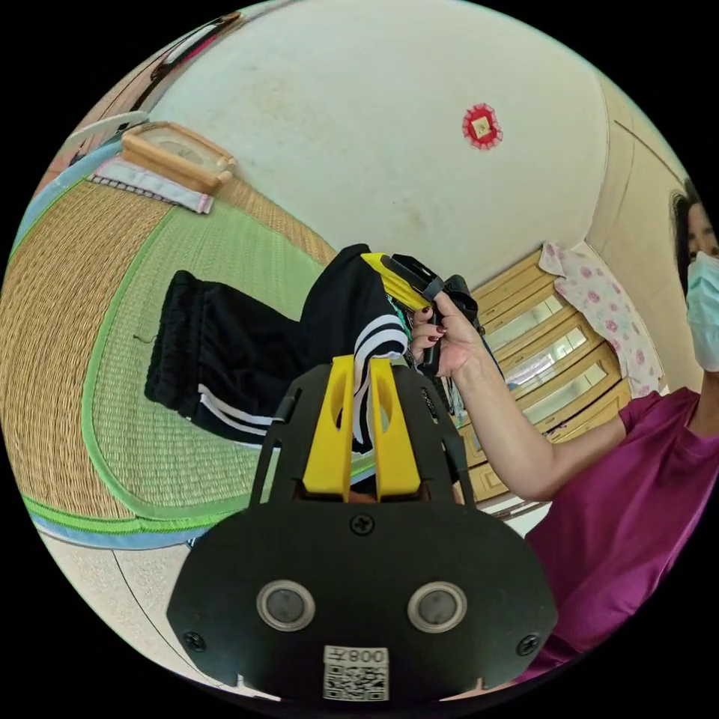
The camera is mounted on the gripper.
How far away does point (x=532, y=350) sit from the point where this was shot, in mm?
1789 mm
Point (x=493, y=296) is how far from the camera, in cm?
202.0 cm
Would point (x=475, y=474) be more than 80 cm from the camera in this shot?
Yes
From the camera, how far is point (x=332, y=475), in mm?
65 mm
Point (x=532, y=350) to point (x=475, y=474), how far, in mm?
1479 mm
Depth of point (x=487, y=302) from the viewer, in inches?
80.8 in
